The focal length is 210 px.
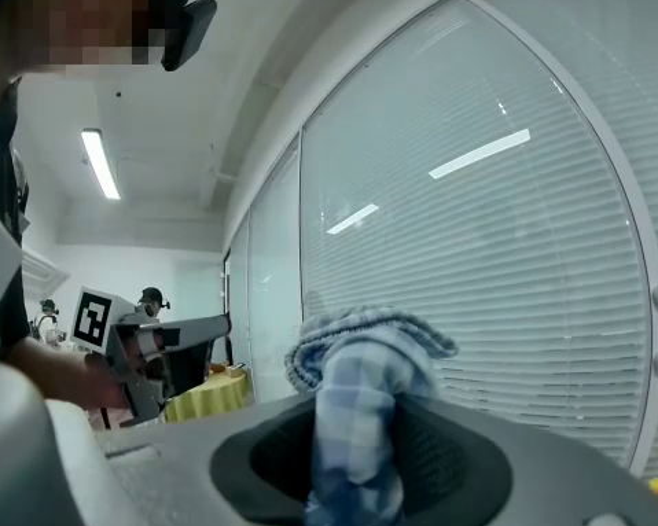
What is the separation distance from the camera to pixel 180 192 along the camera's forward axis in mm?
3261

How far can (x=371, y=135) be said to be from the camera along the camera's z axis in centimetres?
71.8

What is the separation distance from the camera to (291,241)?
116.4 centimetres

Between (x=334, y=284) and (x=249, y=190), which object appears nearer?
(x=334, y=284)

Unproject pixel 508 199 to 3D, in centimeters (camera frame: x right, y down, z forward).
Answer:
(36.8, -14.7, 33.4)

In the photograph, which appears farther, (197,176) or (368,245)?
(197,176)

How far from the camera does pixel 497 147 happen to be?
35.5cm

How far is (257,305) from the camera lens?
1599 millimetres

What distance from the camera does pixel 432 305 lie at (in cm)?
46.0

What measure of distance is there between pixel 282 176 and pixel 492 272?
4.701ft

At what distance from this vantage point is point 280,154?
149.7 centimetres

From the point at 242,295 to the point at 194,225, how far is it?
227.0cm

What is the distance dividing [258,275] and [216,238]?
2.530 m

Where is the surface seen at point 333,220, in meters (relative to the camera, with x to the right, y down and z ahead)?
(0.015, -0.174, 0.851)

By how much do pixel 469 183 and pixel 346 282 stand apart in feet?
1.626

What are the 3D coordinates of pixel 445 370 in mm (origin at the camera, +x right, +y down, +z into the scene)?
(273, 252, 399)

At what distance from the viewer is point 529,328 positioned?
27.1 cm

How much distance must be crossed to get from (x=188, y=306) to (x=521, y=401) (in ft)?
12.908

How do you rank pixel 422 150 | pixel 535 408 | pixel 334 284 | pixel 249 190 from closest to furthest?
pixel 535 408 → pixel 422 150 → pixel 334 284 → pixel 249 190

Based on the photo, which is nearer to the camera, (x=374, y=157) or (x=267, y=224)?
(x=374, y=157)

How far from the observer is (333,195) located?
2.866 feet

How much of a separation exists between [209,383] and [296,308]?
129.8cm

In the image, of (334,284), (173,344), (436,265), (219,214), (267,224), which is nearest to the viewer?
(173,344)
